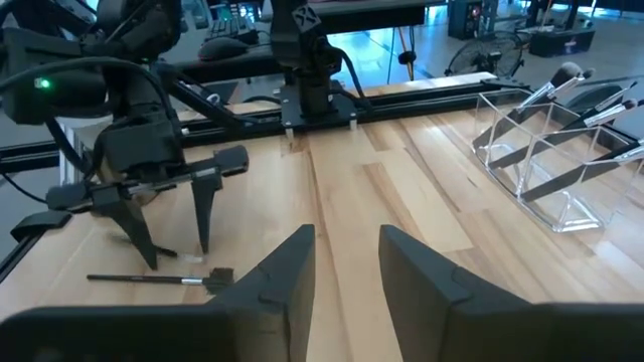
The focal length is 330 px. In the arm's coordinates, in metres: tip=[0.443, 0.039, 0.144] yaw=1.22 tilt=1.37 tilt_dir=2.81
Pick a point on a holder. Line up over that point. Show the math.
Holder: pixel (574, 202)
Spot straight below the gripper: below the image
Error right in the image ≈ 0.247 m
Error up in the image ≈ 0.198 m
Image right, in the arm's axes = (cos(yaw), sin(yaw)) = (cos(1.22), sin(1.22)) = (0.344, 0.939)
Image up, in the arm's axes = (-sin(yaw), cos(yaw)) = (-0.939, 0.344)
Move = error right × image right + error up × image up = 0.247 × (0.344, 0.939) + 0.198 × (-0.939, 0.344) = (-0.101, 0.300) m
Goal = tip + move = (0.443, 0.039) + (-0.101, 0.300) = (0.342, 0.339) m
Length of the move = √((-0.101)² + 0.300²) = 0.317 m
Lined up already (within 0.02 m)? 0.317 ≥ 0.02, so no
